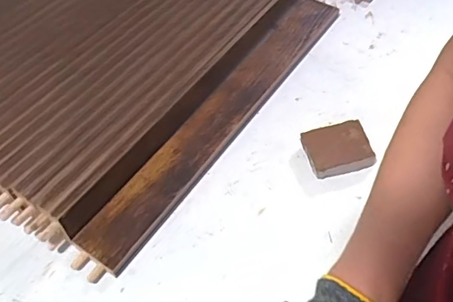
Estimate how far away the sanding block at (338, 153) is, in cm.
49.8
